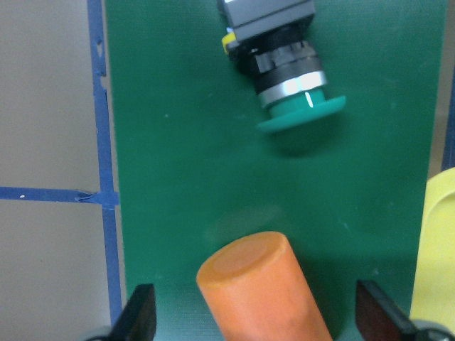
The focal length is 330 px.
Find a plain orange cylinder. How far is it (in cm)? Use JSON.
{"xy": [260, 284], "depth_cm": 13.0}
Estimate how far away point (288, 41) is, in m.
0.13
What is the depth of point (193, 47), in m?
0.15
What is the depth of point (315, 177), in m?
0.16
